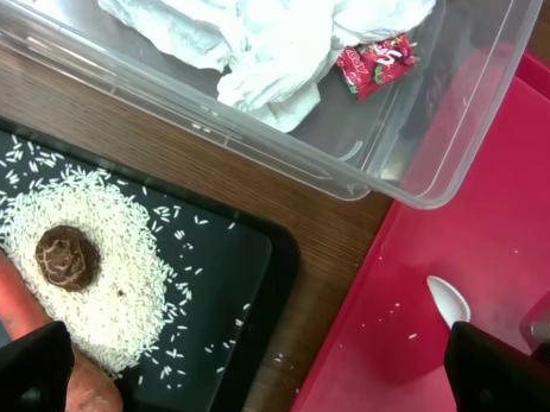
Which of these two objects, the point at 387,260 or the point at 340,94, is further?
the point at 387,260

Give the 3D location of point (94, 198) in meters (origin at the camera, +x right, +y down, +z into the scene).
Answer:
(-0.125, -0.005, 0.261)

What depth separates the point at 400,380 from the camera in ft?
1.082

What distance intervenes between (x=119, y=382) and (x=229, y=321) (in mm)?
90

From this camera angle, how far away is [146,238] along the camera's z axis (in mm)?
272

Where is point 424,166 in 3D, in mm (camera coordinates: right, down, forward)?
(95, -25, 248)

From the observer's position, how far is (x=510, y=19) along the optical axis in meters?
0.222

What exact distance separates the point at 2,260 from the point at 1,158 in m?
0.067

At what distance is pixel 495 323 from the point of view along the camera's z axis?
0.349m

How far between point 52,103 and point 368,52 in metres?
0.226

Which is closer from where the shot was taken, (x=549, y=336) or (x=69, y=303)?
(x=549, y=336)

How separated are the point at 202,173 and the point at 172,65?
78 mm

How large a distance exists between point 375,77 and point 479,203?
146mm

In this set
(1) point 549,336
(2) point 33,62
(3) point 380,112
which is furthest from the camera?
(3) point 380,112

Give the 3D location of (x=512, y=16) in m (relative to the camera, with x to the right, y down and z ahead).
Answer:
(0.135, -0.108, 0.221)

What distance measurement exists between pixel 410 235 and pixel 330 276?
7.5 cm

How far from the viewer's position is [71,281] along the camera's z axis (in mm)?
239

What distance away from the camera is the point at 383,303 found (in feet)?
1.055

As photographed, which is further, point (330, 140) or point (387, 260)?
point (387, 260)

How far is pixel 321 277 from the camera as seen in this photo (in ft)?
1.016

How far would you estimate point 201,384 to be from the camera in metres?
0.289

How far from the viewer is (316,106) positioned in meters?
0.291

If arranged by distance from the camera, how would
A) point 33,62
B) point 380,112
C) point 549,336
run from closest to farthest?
point 549,336, point 33,62, point 380,112
